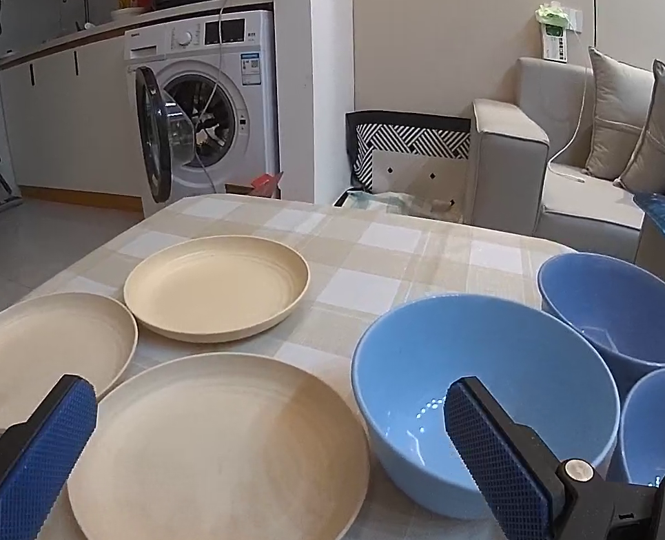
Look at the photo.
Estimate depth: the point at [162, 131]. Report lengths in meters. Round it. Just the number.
1.1
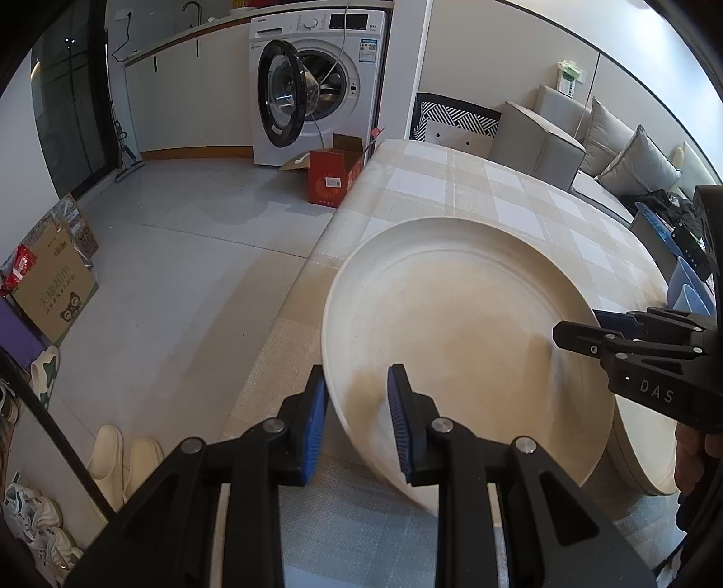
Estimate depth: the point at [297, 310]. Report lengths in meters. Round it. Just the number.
0.2
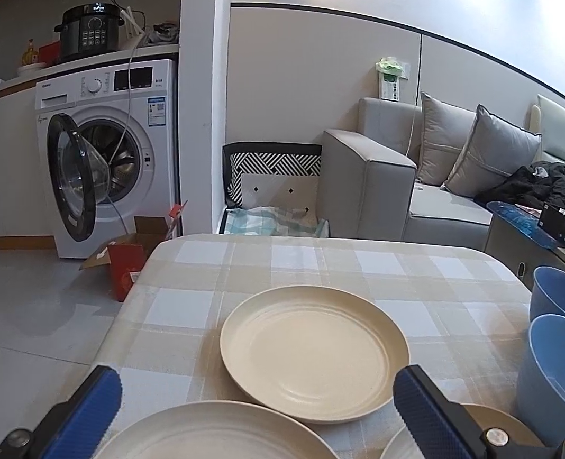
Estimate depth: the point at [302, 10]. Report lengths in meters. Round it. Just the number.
1.4
